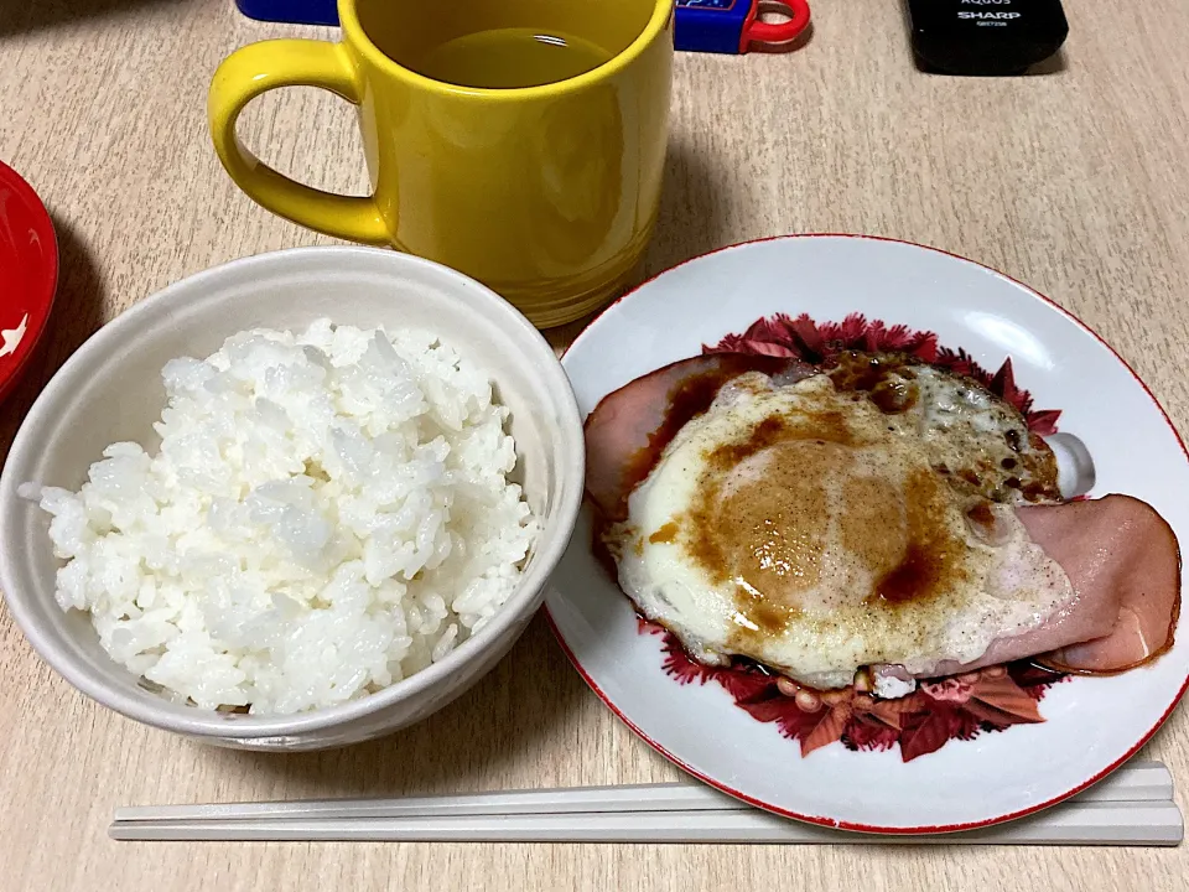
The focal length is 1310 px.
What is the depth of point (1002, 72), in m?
0.431
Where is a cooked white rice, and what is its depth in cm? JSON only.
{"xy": [297, 520], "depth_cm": 26.5}
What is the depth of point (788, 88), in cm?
43.0
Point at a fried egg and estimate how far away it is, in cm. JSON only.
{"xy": [841, 527], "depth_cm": 31.7}
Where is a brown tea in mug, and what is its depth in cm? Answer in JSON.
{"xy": [508, 57], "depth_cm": 33.6}
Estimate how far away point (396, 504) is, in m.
0.274
